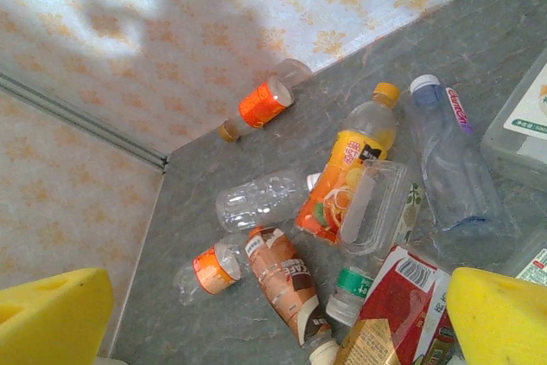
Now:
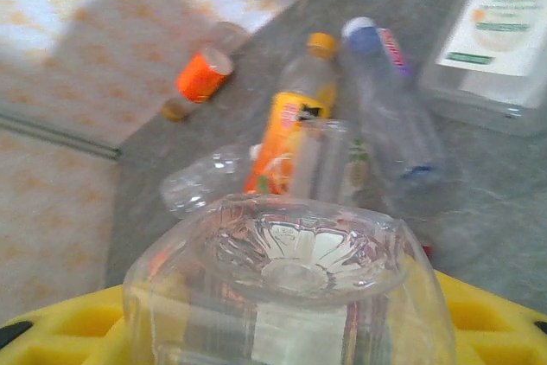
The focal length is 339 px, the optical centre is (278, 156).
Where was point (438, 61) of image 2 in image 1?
[504, 125]
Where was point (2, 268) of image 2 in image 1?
[48, 251]
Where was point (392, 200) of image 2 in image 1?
[442, 244]
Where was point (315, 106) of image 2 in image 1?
[376, 148]
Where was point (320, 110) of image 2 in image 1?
[379, 151]
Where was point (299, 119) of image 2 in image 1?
[360, 157]
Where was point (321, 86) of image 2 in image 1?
[382, 131]
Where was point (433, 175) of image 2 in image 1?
[486, 226]
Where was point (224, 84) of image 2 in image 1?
[281, 114]
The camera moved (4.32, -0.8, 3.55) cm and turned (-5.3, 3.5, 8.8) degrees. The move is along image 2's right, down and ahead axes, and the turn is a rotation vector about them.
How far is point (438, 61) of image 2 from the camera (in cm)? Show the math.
Same point in image 1: (504, 125)
Lens distortion: small
Without the rotation = (504, 125) rotated by (5.3, -3.5, -8.8) degrees = (469, 63)
Disparity in x = 469 − 438 = 31 px
Pixels from centre = 469 − 278 = 191 px
Depth = (focal length × move right − pixels from centre × move ahead) ÷ disparity = (339 × 4.32 − 191 × 3.55) ÷ 31 = (1464.48 − 678.05) ÷ 31 = 786.43 ÷ 31 = 25.4 cm
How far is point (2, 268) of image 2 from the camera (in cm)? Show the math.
Same point in image 1: (48, 251)
Lens distortion: small
Without the rotation = (48, 251) rotated by (5.3, -3.5, -8.8) degrees = (39, 257)
Disparity in x = 39 − 2 = 37 px
Pixels from centre = 39 − 278 = -239 px
Depth = (focal length × move right − pixels from centre × move ahead) ÷ disparity = (339 × 4.32 − (-239) × 3.55) ÷ 37 = (1464.48 − (-848.45)) ÷ 37 = 2312.93 ÷ 37 = 62.5 cm
